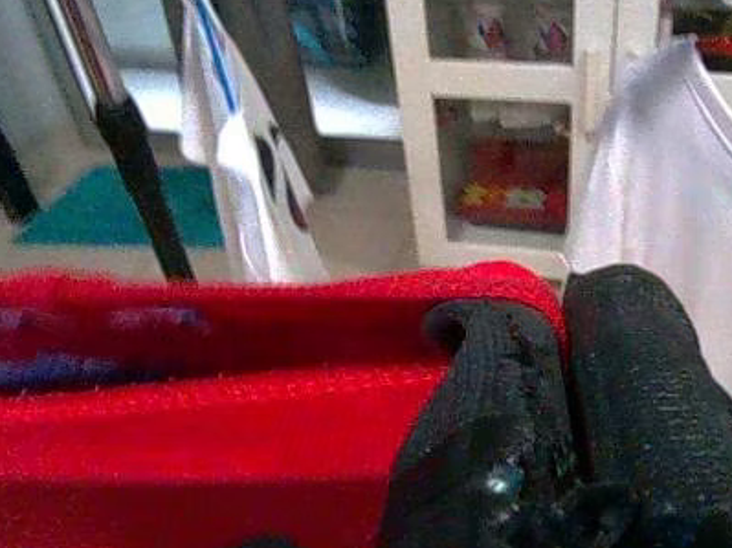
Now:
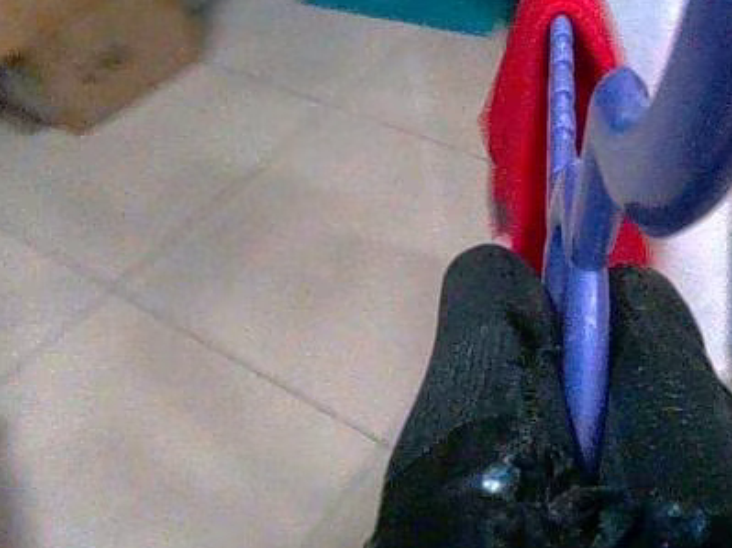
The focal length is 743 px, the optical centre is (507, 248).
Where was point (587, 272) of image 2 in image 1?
moved
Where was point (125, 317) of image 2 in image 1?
out of view
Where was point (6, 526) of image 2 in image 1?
out of view
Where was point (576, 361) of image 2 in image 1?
moved
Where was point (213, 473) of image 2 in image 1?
out of view
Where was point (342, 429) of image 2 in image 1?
out of view
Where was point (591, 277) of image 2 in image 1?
moved
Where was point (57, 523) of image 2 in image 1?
out of view
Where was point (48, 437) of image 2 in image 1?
out of view
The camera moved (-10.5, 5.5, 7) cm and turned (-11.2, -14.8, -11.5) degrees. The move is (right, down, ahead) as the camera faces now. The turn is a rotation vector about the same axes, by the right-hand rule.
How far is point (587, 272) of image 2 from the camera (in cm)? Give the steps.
Match in image 1: it moved, so can't triangulate
Depth ≈ 8.0 cm
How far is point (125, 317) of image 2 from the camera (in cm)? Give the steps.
Match in image 1: out of view, so can't triangulate
Depth ≈ 111.7 cm
